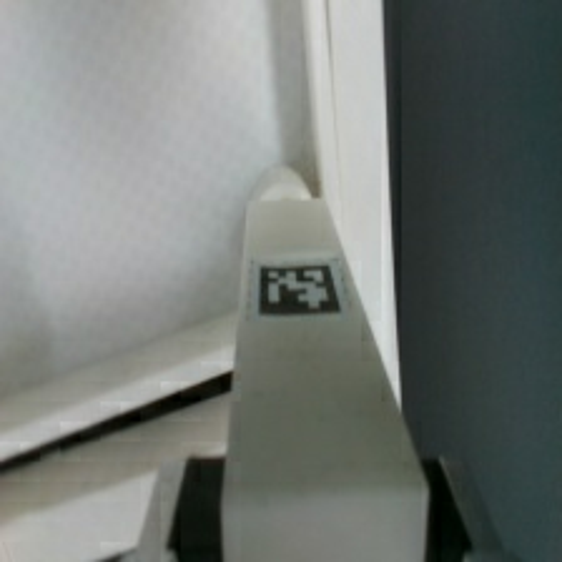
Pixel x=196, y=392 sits 20.4cm from the camera.
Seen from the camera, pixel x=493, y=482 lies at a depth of 23.0cm.
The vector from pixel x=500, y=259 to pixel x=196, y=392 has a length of 16.2cm.
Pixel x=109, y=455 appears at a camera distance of 19.6cm.
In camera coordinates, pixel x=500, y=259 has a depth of 20.7cm.
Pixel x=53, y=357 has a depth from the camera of 19.7cm.
